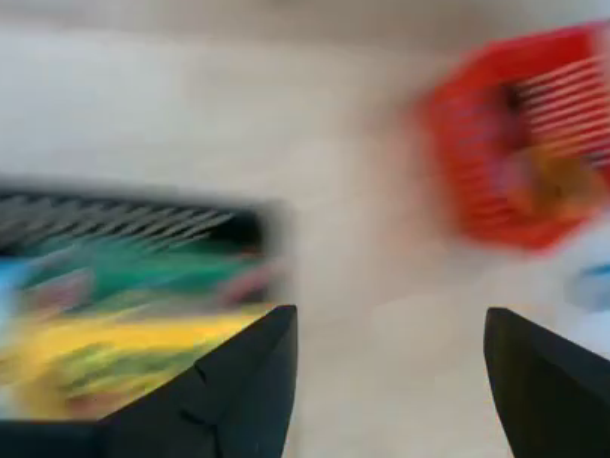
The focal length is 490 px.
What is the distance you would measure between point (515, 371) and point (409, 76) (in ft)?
0.783

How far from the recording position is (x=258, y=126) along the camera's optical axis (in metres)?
0.240

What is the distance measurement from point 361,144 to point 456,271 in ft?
0.337

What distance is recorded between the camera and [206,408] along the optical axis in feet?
0.204

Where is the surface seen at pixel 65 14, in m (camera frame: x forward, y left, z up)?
(0.200, 0.093, 0.084)

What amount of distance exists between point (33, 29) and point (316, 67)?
4.98 inches

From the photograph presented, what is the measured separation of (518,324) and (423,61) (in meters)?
0.243

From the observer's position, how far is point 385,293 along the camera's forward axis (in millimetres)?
273

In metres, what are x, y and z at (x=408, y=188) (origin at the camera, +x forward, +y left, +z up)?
(0.286, -0.062, 0.024)

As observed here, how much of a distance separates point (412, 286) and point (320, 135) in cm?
10.3

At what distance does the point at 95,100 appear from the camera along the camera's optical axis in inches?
8.03

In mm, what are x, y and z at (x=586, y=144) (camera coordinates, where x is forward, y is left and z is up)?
(315, -189, 57)

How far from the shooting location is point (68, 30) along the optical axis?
7.90 inches

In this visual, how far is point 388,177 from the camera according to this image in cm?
27.9

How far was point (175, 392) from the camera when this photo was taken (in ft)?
0.220

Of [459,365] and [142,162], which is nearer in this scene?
[142,162]

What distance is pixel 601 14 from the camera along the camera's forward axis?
16.42 inches

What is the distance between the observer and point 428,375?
0.285 meters

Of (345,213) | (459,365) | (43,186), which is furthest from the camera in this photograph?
(459,365)

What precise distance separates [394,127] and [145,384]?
0.629ft

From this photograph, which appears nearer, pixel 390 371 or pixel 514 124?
pixel 390 371

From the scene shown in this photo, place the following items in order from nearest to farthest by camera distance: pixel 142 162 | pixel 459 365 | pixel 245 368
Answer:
pixel 245 368
pixel 142 162
pixel 459 365

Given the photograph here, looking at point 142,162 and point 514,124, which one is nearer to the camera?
point 142,162
